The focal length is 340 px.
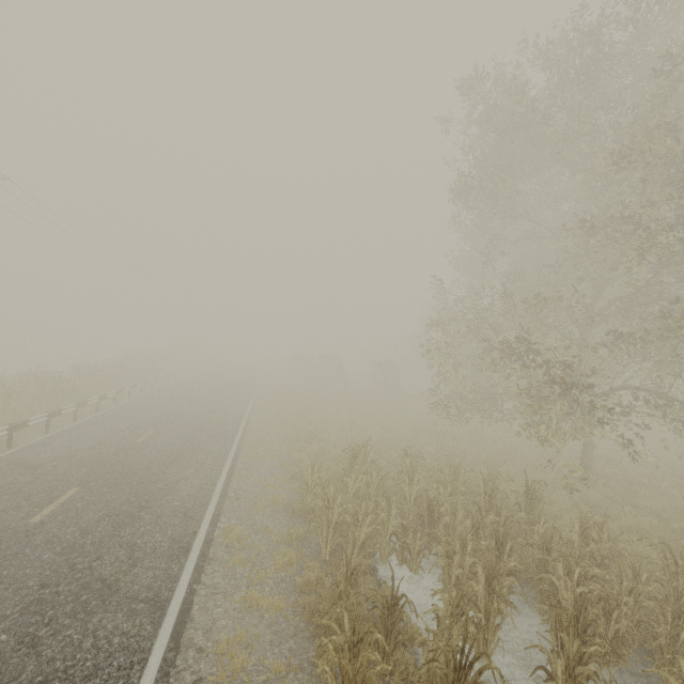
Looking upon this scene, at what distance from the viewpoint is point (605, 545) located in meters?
7.39

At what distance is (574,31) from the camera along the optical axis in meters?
12.1

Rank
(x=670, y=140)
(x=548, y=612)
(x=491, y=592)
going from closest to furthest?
(x=491, y=592) → (x=548, y=612) → (x=670, y=140)

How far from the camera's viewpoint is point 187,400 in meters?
22.1

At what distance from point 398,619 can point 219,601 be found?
130 inches

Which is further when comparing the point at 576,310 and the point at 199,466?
the point at 576,310

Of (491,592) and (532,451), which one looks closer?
(491,592)

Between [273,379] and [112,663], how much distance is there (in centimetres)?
3443

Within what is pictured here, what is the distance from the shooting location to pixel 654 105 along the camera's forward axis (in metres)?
10.0

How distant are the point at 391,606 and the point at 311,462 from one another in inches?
190

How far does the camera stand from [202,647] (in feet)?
17.1

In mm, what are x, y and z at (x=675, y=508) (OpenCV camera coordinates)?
(10750, 5349, 11008)

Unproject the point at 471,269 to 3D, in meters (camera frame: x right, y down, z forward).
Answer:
(9.36, -5.20, 24.66)

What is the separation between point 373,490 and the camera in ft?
30.3

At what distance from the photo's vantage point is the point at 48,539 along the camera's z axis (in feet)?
23.1

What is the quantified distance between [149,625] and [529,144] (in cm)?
1822

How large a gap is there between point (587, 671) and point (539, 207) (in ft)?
61.9

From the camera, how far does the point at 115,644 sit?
4.93 m

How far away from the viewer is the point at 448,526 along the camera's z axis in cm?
793

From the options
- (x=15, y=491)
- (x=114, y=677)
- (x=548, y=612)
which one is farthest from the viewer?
(x=15, y=491)

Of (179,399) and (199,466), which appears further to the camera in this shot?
(179,399)

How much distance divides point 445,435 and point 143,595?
15525 millimetres

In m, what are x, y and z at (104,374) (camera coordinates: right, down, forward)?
(-15.44, 2.12, 22.20)
